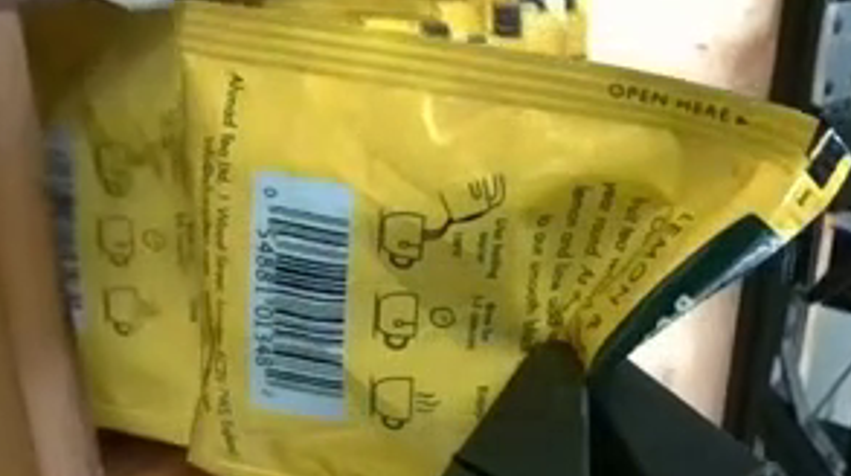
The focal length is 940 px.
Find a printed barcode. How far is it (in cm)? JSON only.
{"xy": [303, 204], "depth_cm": 11.0}
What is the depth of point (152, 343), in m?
0.122
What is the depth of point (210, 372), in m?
0.119
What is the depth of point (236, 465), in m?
0.122
